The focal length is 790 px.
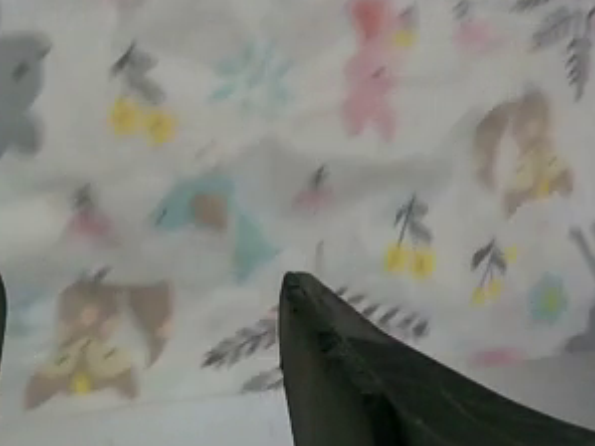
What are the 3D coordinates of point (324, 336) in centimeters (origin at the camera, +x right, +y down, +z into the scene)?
(0.3, 1.6, 11.1)

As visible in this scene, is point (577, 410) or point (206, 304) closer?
point (206, 304)

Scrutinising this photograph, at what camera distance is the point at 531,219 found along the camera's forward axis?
42.9 centimetres

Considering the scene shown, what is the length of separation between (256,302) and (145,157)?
0.084 metres

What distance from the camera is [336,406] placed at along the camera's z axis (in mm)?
104

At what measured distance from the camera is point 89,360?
32.2 centimetres

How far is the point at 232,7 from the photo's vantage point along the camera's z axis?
33.5 centimetres

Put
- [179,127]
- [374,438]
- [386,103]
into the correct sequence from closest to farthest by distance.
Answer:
[374,438] < [179,127] < [386,103]

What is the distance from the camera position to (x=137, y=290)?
1.078 feet

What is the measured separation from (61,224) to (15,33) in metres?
0.078

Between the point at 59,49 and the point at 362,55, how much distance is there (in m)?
0.141

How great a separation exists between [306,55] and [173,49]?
63 millimetres

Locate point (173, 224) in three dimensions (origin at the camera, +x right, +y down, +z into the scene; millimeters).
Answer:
(-53, 0, 333)

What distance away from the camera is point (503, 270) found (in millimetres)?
423

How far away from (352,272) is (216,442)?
0.101m

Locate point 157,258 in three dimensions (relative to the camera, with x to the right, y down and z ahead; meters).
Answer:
(-0.060, 0.015, 0.331)

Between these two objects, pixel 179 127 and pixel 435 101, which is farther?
pixel 435 101

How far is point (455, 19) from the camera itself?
0.390 m

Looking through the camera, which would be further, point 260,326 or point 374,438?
point 260,326

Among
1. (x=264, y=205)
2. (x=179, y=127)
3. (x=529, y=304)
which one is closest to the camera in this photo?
(x=179, y=127)

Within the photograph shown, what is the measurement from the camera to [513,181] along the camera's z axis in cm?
42.0

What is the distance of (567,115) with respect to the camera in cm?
43.3

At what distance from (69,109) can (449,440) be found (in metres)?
0.263
